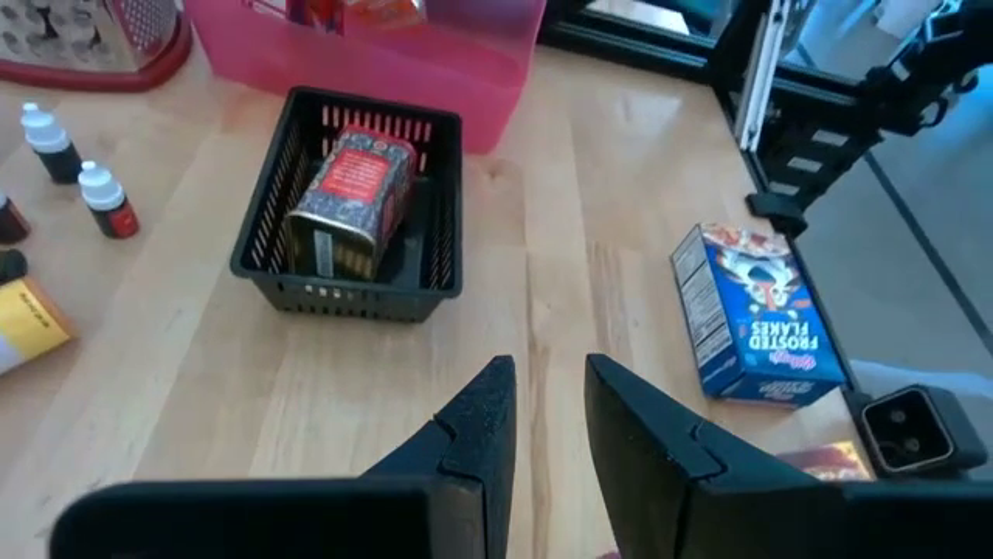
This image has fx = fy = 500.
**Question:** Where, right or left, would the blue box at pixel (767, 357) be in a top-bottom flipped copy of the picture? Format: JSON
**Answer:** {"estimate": "right"}

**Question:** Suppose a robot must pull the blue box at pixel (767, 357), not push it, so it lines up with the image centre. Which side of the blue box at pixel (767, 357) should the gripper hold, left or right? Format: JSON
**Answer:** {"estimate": "left"}

